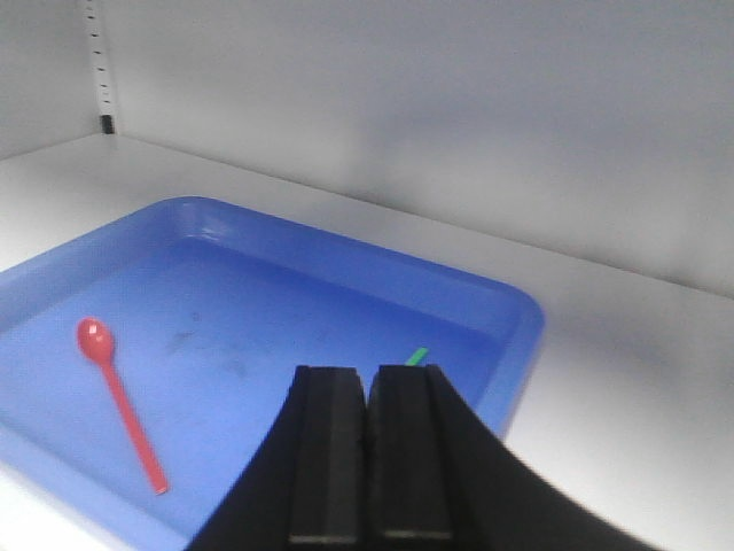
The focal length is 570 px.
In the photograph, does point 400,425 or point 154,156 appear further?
point 154,156

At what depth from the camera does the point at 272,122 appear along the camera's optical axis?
61.0 centimetres

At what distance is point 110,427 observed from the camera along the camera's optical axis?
302 mm

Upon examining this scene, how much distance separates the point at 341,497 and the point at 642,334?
376 millimetres

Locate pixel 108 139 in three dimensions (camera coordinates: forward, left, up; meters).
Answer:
(0.709, 0.318, 0.146)

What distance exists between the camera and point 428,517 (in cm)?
8.1

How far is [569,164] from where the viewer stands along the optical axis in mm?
476

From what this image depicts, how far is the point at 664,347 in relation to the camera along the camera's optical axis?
389 millimetres

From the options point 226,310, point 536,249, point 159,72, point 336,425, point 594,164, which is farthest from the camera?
point 159,72

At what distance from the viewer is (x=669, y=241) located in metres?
0.463

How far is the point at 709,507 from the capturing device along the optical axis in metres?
0.280

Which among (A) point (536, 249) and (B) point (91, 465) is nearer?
(B) point (91, 465)

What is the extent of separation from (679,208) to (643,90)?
0.097m

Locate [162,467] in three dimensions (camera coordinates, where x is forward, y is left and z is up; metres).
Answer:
(0.281, 0.100, -0.104)

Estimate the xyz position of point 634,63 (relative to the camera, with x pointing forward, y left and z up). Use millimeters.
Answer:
(425, -200, 144)

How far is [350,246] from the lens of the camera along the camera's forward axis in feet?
1.400

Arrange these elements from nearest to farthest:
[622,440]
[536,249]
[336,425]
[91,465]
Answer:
[336,425]
[91,465]
[622,440]
[536,249]

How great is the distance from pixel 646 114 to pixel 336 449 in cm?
42.8

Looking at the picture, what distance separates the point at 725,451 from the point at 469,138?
0.308 metres

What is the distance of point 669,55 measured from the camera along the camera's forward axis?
41.3 cm

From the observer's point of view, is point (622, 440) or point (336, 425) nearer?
point (336, 425)

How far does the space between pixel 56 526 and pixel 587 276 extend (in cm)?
39.9
